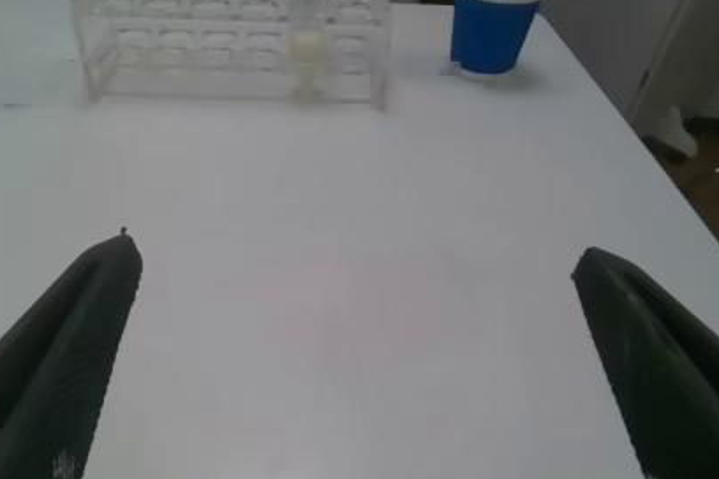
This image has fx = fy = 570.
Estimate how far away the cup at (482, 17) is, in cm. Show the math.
True span ≈ 6.2 cm
Edge pixels: (455, 15), (531, 22)
Span in the image = √((531 - 455)² + (22 - 15)²) = 76 px
Distance from the camera = focal length · true span / span in the image = 570 · 6.2 / 76 = 46.5 cm
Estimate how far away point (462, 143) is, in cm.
42.8
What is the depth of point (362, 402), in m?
0.265
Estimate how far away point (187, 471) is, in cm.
23.7
